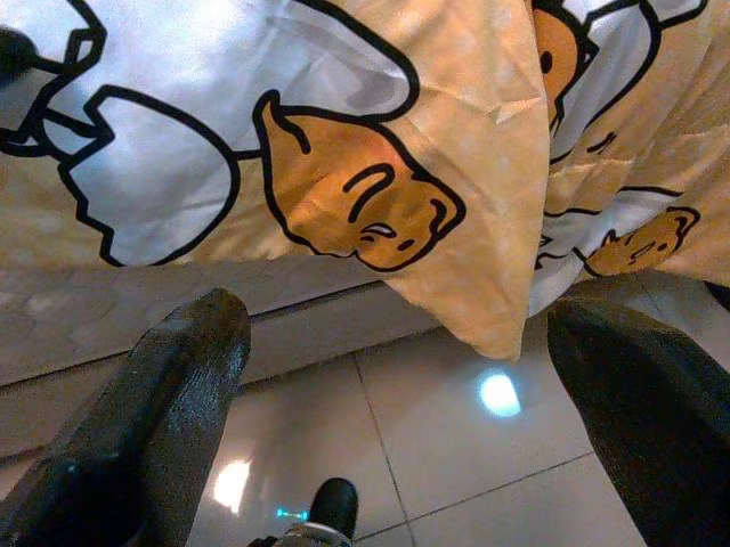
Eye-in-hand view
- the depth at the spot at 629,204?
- About 46.7 cm
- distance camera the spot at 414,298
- About 36.2 cm
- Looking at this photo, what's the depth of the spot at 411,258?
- About 33.3 cm
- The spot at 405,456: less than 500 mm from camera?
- No
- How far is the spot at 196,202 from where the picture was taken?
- About 28.9 cm
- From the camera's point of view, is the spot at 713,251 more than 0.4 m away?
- Yes
